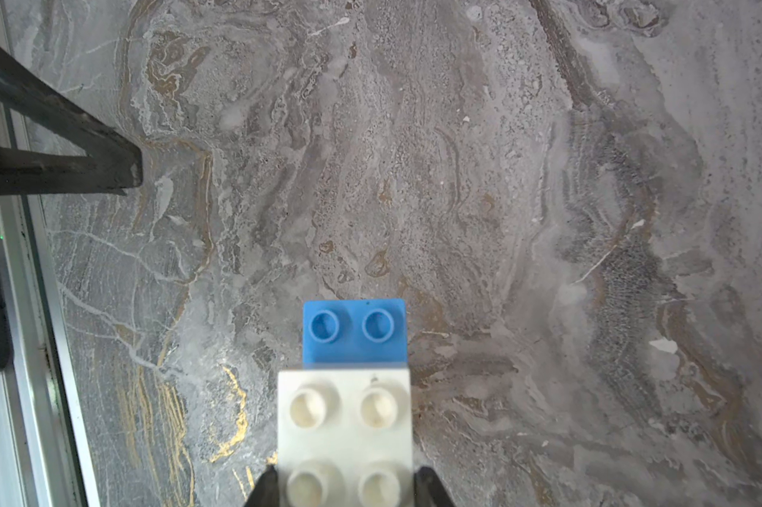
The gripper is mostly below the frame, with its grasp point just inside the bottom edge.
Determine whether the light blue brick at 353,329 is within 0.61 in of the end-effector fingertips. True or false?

false

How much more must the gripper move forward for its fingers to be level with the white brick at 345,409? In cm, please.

0.7 cm

